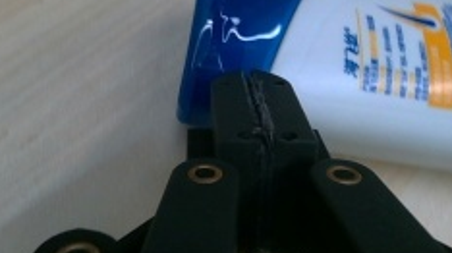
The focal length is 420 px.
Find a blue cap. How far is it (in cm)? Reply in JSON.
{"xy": [246, 2], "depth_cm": 12.1}
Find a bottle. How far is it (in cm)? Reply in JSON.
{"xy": [447, 82], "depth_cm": 11.3}
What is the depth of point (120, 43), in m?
0.145
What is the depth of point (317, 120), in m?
0.117
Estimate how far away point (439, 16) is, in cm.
12.1
